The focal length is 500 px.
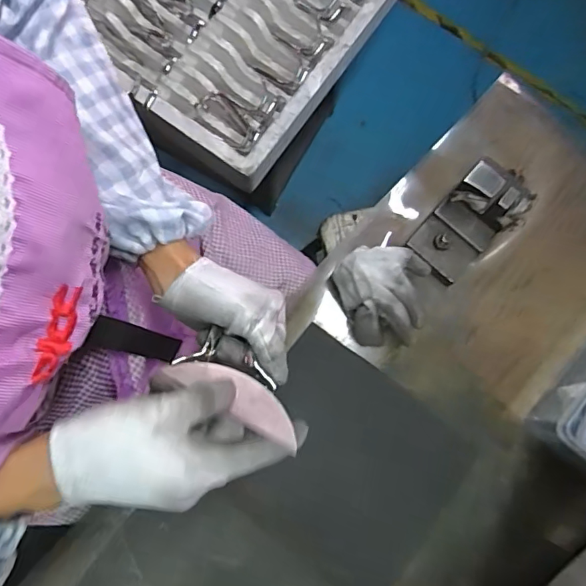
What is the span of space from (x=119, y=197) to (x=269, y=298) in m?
0.129

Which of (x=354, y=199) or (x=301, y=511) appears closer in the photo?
(x=301, y=511)

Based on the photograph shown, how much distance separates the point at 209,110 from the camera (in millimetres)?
800

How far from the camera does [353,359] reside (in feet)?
1.626

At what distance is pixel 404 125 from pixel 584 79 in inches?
35.66

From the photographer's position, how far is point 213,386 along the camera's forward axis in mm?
321

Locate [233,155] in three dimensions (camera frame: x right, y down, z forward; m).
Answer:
(-0.091, -0.209, 0.762)

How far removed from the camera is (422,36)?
4.677 ft

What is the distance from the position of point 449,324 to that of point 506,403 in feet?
0.315

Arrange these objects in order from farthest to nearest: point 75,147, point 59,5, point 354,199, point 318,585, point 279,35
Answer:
1. point 354,199
2. point 279,35
3. point 318,585
4. point 59,5
5. point 75,147

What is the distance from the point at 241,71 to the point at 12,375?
0.700 m

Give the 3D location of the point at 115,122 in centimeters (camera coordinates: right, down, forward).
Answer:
(-13.1, -12.6, 36.9)

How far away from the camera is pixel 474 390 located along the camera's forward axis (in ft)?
1.642

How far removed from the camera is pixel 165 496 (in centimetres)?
27.7

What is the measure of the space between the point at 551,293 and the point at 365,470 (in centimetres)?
27.3

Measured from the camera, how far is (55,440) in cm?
27.1

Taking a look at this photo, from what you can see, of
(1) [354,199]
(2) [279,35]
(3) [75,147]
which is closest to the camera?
(3) [75,147]

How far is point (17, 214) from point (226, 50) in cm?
67.5

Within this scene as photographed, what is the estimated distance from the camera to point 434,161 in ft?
1.700

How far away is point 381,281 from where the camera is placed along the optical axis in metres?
0.453

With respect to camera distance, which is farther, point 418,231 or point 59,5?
point 418,231

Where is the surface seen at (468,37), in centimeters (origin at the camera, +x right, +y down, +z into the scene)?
(52.8, -77.1, 150.6)
